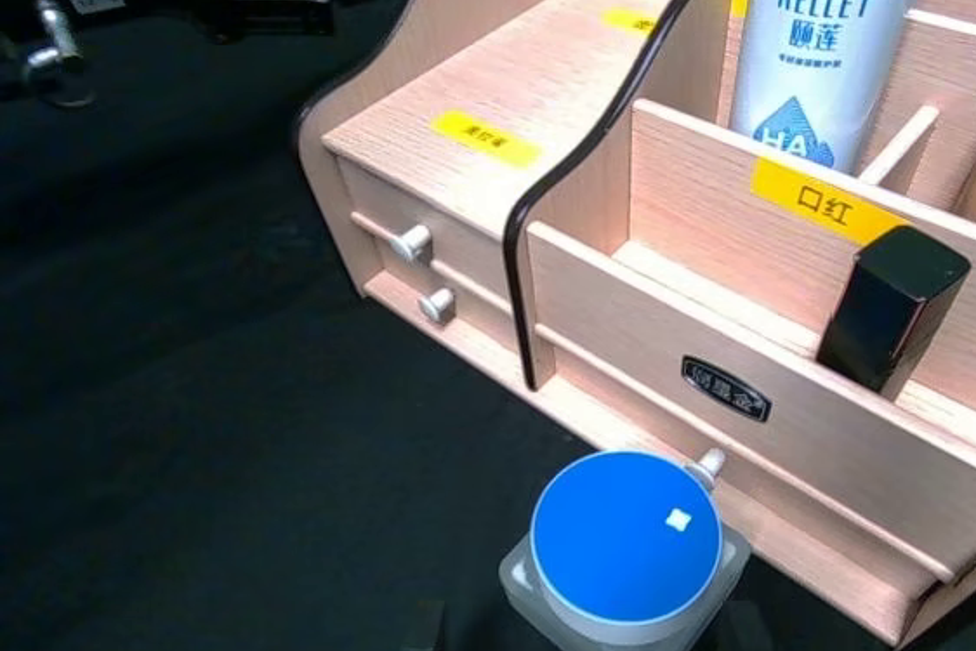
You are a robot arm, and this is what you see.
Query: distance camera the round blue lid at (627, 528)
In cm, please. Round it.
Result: 20 centimetres
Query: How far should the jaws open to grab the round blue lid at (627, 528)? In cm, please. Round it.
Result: 5 centimetres
